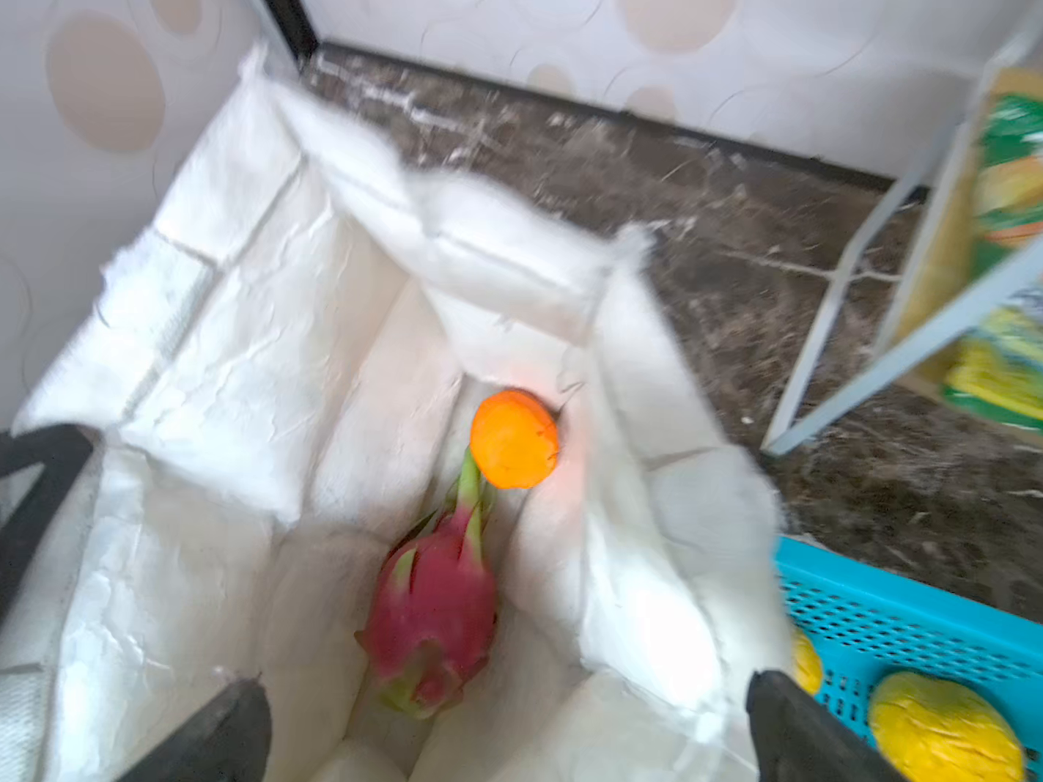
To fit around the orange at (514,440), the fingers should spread 7 centimetres.
